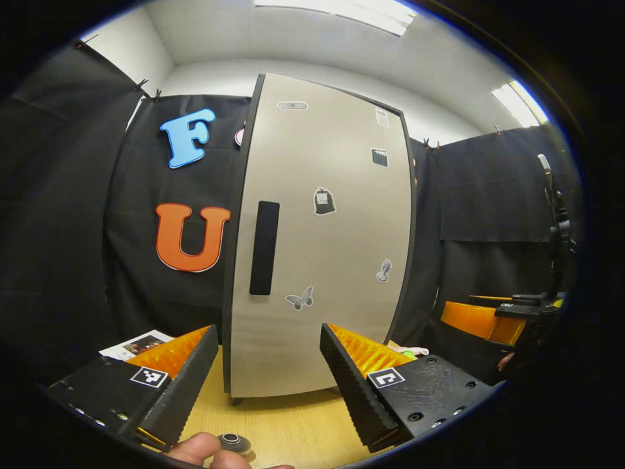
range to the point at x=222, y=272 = 28 inches
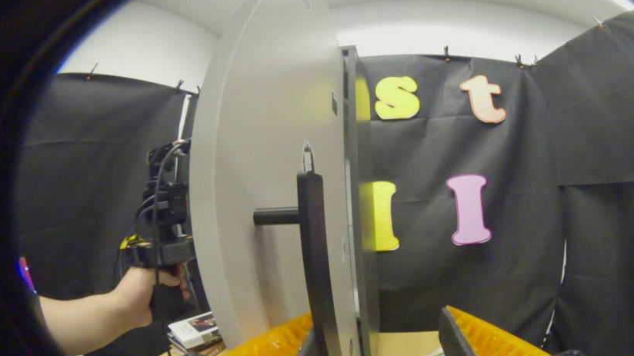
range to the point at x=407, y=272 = 26 inches
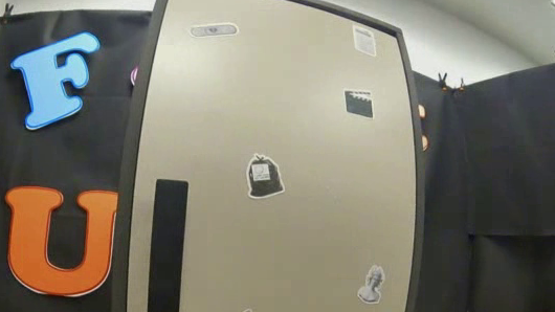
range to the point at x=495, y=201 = 36 inches
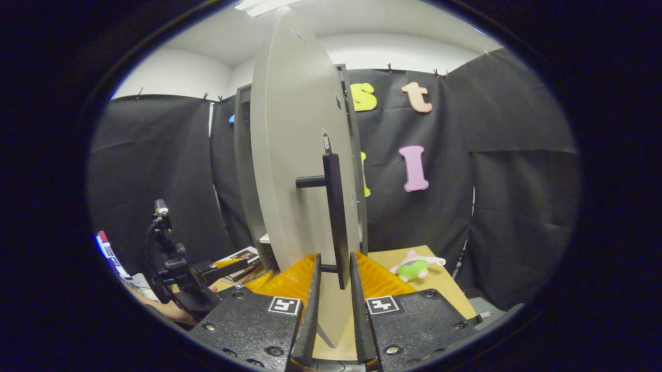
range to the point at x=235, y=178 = 31 inches
